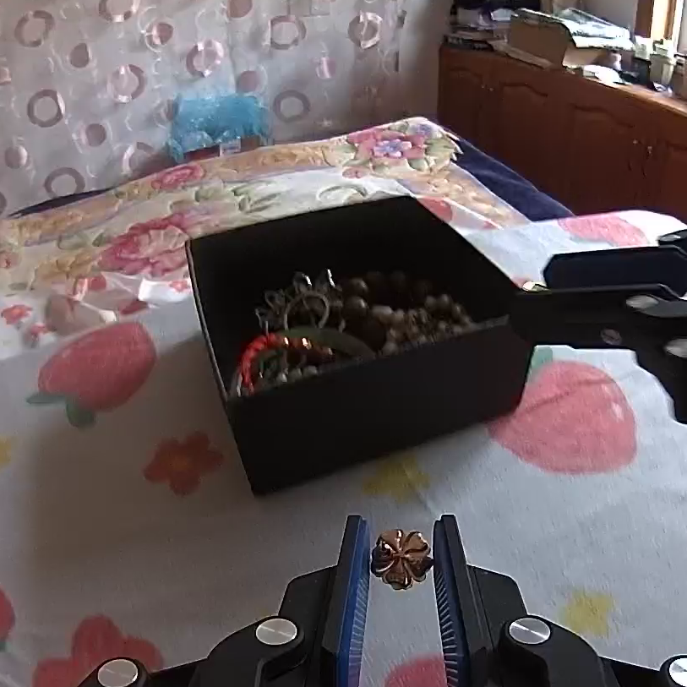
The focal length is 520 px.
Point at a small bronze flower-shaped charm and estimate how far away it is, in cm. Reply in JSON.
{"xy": [400, 558], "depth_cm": 11.9}
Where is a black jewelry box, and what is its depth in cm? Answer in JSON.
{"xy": [353, 412], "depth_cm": 18.8}
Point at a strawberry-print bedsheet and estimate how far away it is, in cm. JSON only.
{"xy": [44, 520], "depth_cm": 18.3}
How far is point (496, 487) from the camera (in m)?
0.21
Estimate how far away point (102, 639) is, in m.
0.15
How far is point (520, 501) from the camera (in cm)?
20.2
